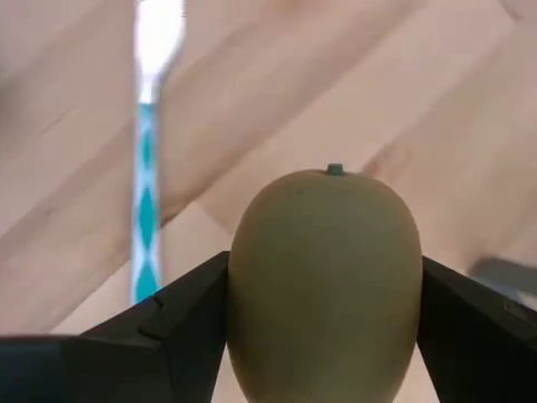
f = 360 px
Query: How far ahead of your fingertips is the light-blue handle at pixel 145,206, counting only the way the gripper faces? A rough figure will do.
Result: 6 centimetres
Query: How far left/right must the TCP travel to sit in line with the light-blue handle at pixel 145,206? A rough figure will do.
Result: Left: 8 centimetres
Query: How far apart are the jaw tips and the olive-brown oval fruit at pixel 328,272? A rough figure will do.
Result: 3 centimetres
